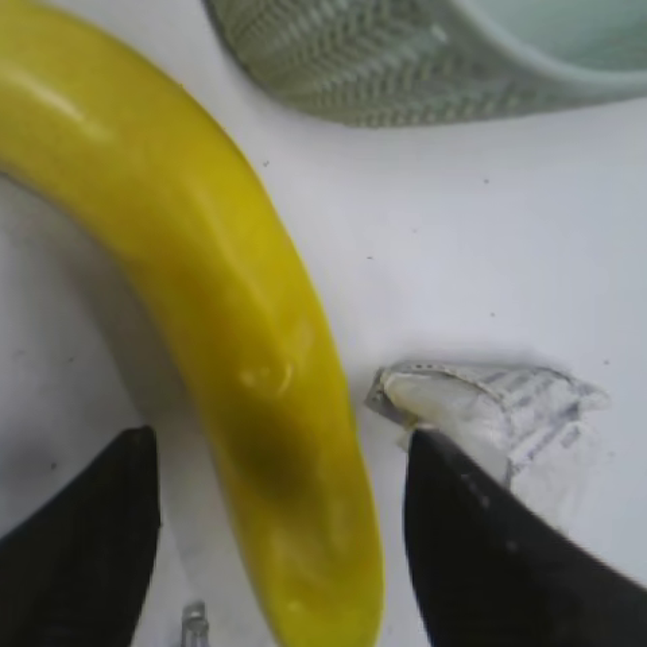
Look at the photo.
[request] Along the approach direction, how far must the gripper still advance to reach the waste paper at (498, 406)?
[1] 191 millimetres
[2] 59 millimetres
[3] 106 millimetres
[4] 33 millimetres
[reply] 4
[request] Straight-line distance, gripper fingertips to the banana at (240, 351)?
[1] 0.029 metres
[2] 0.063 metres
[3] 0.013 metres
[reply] 1
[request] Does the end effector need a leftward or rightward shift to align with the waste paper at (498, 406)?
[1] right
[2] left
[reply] 1
